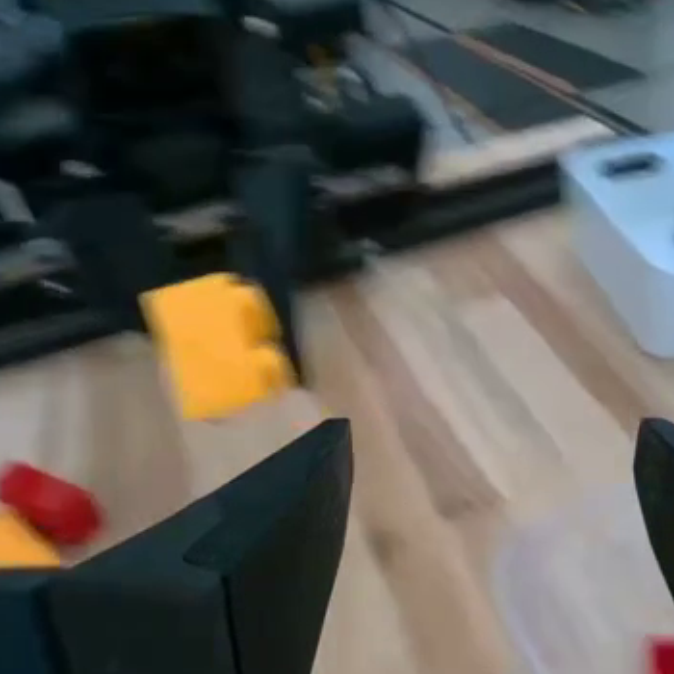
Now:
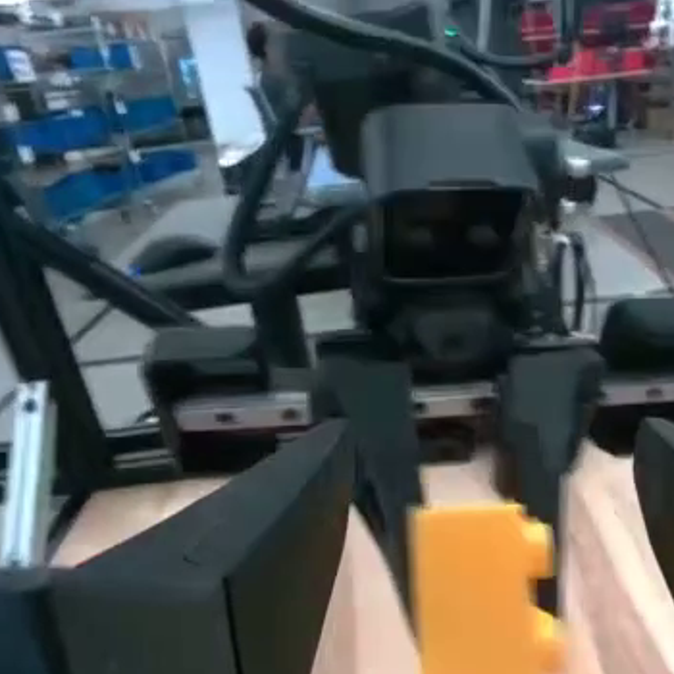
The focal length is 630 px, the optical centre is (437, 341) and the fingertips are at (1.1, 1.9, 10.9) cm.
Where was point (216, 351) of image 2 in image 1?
out of view
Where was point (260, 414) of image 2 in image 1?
[16, 266]
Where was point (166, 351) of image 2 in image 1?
out of view
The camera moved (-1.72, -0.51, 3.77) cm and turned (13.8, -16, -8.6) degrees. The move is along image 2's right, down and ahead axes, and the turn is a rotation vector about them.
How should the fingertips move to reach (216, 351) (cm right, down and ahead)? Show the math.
Same point in image 1: out of view, so can't triangulate
Depth by eye ~ 19.9 cm
Right of the camera = (x - centre x) * depth / focal length = (216 - 437) * 19.9 / 630 = -7.0 cm
Down from the camera = (y - centre y) * depth / focal length = (351 - 341) * 19.9 / 630 = 0.3 cm
From the fingertips = (right, down, depth) - fingertips = (-7.0, 0.3, 19.9) - (1.1, 1.9, 10.9) = (-8.1, -1.6, 9.0) cm
If I closed now, would that point be between the fingertips? no
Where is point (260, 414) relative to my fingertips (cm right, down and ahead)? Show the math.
Same point in image 1: (16, 266)
Lens distortion: too large to triangulate
Depth by eye ~ 20.8 cm
Right of the camera = (x - centre x) * depth / focal length = (260 - 437) * 20.8 / 630 = -5.8 cm
Down from the camera = (y - centre y) * depth / focal length = (414 - 341) * 20.8 / 630 = 2.4 cm
From the fingertips = (right, down, depth) - fingertips = (-5.8, 2.4, 20.8) - (1.1, 1.9, 10.9) = (-6.9, 0.5, 9.9) cm
If I closed now, would that point be between the fingertips? no
